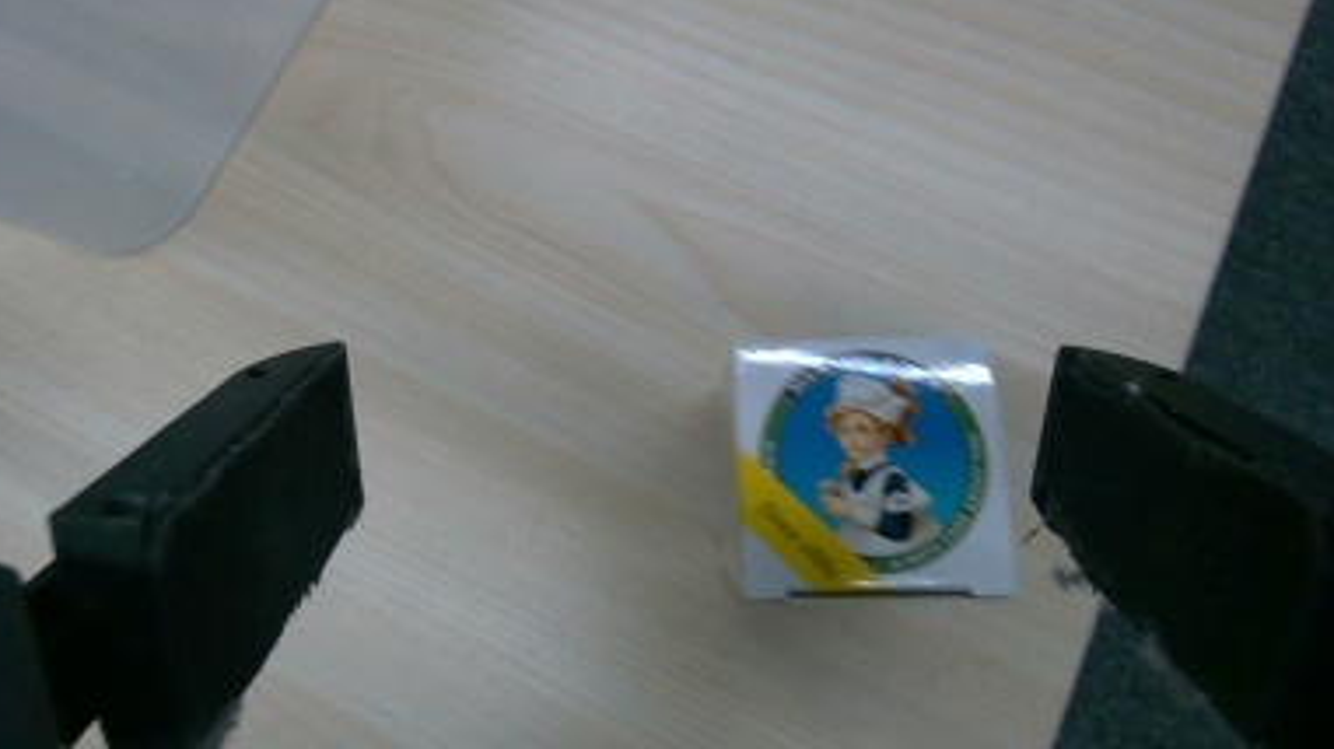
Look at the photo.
### More than 6 cm wide: is that true of the Mentholatum box at (870, 463)?
(A) No
(B) Yes
(A) No

### What depth does the camera see the Mentholatum box at (870, 463) at?
(A) 27.3 cm
(B) 57.4 cm
(C) 13.0 cm
(C) 13.0 cm

